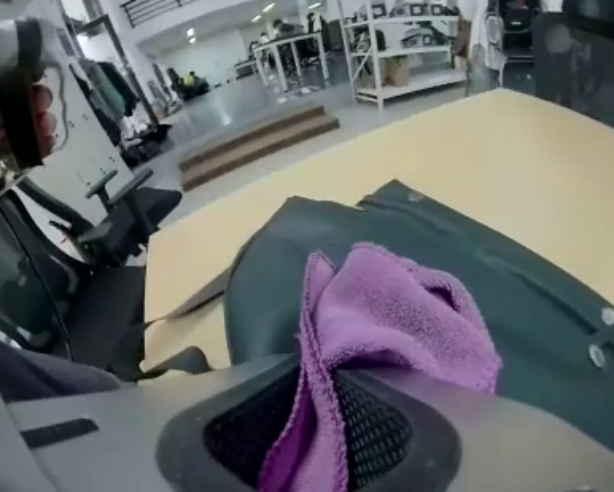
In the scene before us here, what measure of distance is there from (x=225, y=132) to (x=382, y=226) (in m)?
3.088

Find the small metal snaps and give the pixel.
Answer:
(594, 355)

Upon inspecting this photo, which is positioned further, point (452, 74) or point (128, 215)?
point (452, 74)

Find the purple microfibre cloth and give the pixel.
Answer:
(395,311)

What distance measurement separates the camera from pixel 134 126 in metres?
2.915

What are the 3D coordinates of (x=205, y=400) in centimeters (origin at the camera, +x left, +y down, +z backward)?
(3.2, 4.8, -6.5)

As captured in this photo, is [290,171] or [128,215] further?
[128,215]

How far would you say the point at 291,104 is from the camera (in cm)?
292.5

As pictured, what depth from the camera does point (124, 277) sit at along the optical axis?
0.869m

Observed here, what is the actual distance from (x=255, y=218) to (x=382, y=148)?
0.827 ft

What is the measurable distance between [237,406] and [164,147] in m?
4.021

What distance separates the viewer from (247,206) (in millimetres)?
372

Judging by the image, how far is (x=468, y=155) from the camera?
33.0 cm

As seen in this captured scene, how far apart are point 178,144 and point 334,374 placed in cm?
377.3

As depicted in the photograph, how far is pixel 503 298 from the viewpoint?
0.160m

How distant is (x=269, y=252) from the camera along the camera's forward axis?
0.672ft

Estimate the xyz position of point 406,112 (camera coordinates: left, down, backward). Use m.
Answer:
(-1.140, -1.549, -2.443)

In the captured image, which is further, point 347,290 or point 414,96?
point 414,96

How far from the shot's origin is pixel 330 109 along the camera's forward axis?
2833 millimetres
